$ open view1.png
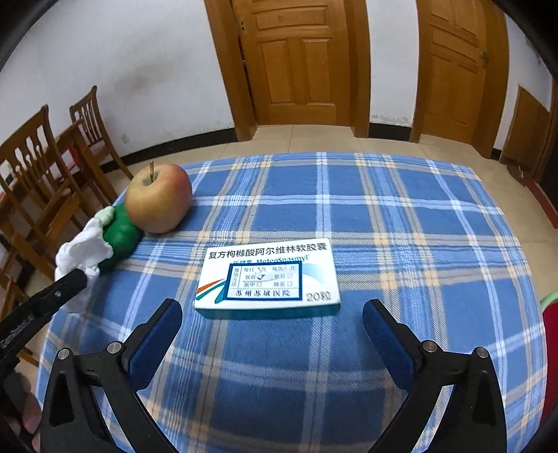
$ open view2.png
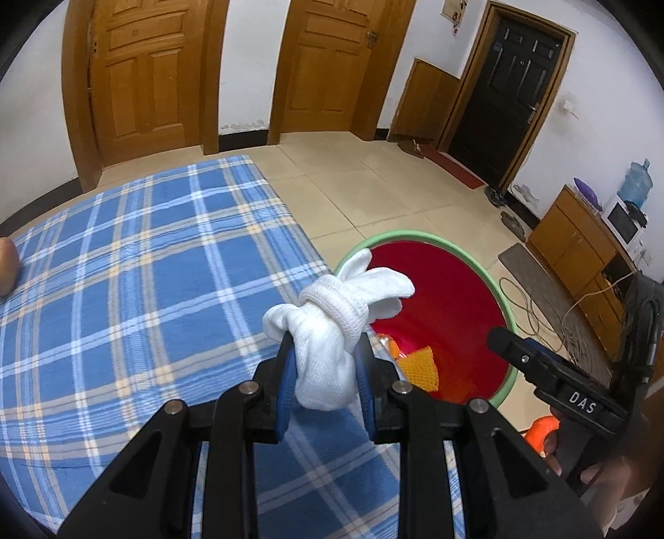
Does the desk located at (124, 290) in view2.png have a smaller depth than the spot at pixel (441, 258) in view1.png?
Nope
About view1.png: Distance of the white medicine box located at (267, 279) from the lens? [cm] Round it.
13 cm
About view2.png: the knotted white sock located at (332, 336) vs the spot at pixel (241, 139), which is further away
The spot at pixel (241, 139)
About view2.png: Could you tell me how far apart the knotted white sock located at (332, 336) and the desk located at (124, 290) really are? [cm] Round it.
19 cm
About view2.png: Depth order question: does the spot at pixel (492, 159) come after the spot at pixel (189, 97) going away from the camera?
Yep
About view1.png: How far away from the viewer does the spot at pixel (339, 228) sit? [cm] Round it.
17 cm
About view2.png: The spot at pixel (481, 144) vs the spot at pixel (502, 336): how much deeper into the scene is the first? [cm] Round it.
188 cm
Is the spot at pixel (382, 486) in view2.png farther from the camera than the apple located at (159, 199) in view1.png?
Nope
